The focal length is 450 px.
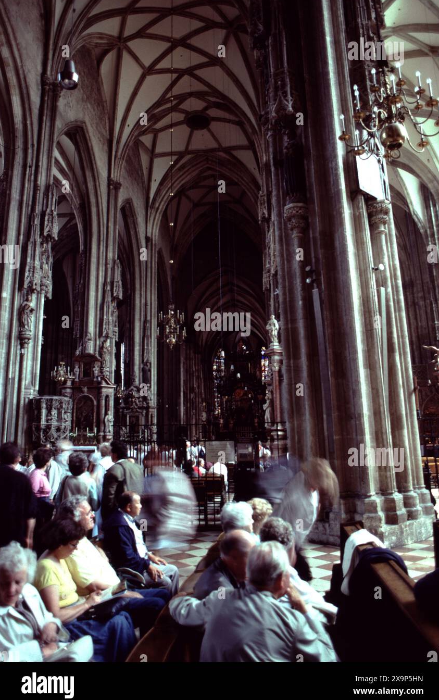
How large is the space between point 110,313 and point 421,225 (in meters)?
14.9

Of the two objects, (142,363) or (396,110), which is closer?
(396,110)

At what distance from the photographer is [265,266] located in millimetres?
18605

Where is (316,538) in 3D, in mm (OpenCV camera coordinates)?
(1358, 2646, 6374)

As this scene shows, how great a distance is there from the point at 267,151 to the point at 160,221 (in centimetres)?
1281

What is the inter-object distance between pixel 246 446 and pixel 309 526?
210 inches

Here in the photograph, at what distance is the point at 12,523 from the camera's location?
3.41 meters

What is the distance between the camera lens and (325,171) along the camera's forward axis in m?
7.10

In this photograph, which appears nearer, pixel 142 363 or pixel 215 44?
pixel 215 44

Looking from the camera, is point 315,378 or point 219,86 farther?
point 219,86

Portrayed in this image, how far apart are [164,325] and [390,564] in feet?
84.8

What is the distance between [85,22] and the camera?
15560 mm

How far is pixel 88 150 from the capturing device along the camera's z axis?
18103mm

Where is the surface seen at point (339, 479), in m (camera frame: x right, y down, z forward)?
(1.65, 1.78, 6.23)

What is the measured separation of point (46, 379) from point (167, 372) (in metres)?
7.47

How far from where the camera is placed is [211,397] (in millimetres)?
45979

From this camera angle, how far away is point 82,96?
56.5ft

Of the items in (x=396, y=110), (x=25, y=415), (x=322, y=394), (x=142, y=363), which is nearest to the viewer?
(x=396, y=110)

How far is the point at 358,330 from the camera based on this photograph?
6361 millimetres

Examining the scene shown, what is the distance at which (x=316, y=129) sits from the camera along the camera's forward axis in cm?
731

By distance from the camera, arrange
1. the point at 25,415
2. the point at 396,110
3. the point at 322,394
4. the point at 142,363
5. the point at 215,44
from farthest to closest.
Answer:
the point at 142,363
the point at 215,44
the point at 25,415
the point at 322,394
the point at 396,110

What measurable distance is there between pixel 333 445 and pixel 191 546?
2.51 metres

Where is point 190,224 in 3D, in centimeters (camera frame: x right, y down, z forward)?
(-198, -853, 3072)
